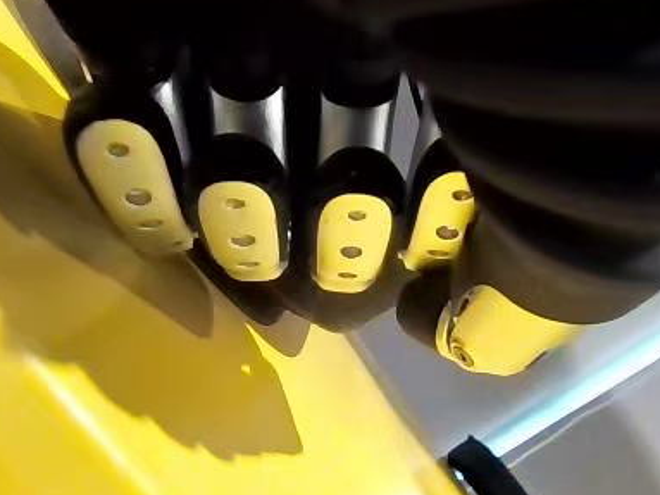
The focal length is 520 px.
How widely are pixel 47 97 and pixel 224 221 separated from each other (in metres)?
0.033

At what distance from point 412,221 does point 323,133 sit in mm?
23

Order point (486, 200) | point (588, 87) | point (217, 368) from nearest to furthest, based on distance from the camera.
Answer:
point (588, 87), point (486, 200), point (217, 368)

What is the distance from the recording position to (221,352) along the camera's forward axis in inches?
4.21

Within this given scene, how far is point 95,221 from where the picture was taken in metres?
0.095

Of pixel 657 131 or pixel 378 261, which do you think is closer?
pixel 657 131

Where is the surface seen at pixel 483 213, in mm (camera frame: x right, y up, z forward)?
(23, 5, 77)

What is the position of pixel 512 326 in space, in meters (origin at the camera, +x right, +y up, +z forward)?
(0.035, -0.015, 0.099)

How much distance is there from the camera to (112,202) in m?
0.095

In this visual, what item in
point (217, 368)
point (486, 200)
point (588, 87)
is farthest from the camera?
point (217, 368)

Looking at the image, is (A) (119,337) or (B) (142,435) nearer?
(B) (142,435)

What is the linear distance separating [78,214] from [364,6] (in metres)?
0.059

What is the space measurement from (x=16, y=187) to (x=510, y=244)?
0.248ft

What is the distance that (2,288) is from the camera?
65mm

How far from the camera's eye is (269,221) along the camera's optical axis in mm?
98

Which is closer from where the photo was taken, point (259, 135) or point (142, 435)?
point (142, 435)

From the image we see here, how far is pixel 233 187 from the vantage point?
0.090m

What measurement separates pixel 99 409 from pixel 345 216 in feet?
0.189

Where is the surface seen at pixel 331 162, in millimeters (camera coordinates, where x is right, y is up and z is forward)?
(0, 15, 98)

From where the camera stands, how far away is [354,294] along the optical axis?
0.131m

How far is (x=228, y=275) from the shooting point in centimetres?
11.5

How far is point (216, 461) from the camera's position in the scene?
71mm

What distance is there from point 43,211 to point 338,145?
1.95 inches
